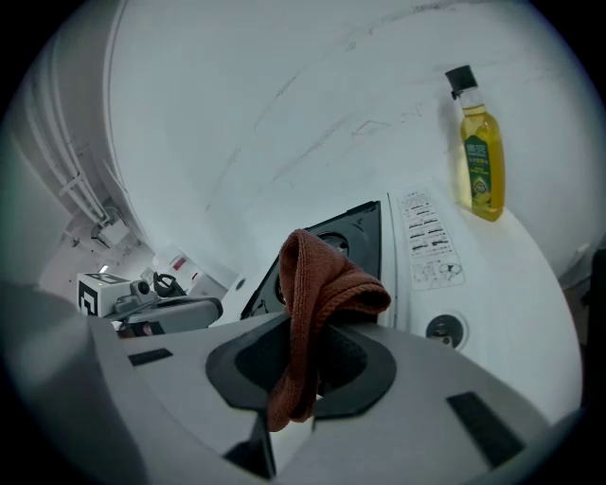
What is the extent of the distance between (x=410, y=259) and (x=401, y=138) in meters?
0.186

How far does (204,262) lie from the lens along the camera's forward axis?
102.6 centimetres

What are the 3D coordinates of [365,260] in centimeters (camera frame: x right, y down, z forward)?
(6.5, 1.9, 14.5)

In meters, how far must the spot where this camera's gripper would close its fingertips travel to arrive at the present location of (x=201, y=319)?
0.107

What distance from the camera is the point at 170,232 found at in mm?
915

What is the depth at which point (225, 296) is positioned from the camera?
0.595 meters

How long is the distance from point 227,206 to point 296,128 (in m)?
0.323

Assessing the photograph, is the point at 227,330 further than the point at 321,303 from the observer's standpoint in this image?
No

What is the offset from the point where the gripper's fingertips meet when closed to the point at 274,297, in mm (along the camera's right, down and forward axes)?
(-38, 30, 96)

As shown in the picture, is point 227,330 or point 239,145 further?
point 239,145

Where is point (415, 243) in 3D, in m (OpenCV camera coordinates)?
(0.102, 0.002, 0.113)

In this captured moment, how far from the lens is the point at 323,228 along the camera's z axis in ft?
0.865

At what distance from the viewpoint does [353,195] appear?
25.8 centimetres

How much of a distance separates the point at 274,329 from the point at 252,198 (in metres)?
0.350

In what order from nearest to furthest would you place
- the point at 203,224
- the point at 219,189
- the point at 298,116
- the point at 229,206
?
the point at 298,116 → the point at 219,189 → the point at 229,206 → the point at 203,224

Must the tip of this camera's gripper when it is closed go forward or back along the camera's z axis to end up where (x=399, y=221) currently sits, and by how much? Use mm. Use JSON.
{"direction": "forward", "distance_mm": 41}

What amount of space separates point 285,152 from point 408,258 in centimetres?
26.3

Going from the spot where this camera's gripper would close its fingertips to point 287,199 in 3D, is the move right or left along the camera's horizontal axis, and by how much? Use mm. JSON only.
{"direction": "left", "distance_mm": 32}

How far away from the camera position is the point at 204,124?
24.2cm

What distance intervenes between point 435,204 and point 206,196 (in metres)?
0.578

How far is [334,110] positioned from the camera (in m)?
0.170

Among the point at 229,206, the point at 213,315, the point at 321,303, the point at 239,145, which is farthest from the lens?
the point at 229,206

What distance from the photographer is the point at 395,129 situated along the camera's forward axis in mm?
157

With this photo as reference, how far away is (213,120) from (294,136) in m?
0.205

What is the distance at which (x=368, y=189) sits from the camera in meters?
0.239

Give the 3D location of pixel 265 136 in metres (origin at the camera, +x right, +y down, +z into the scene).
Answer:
(-0.075, -0.202, 0.234)
